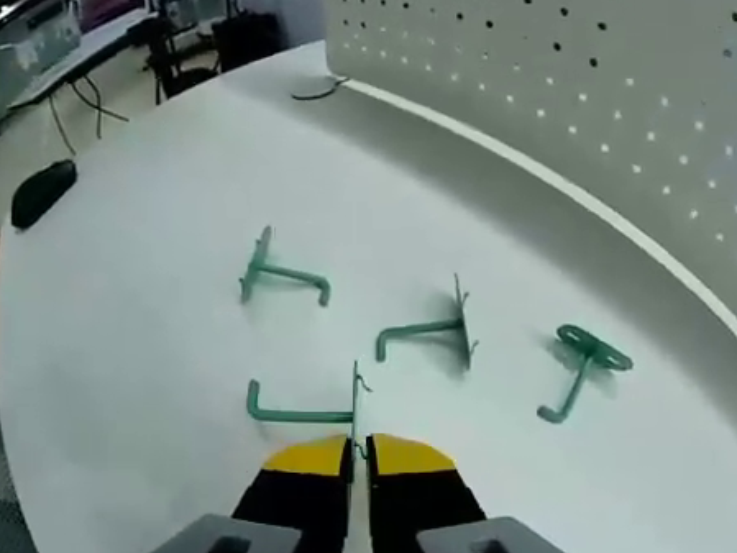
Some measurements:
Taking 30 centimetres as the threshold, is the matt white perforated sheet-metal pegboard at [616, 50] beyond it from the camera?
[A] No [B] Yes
A

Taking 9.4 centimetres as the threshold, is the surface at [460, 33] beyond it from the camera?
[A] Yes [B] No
A

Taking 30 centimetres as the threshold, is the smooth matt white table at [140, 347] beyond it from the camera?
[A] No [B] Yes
A

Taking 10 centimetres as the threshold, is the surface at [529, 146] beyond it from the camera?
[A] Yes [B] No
A

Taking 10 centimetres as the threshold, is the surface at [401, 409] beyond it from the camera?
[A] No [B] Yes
B

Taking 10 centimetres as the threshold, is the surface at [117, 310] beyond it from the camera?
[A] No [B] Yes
B

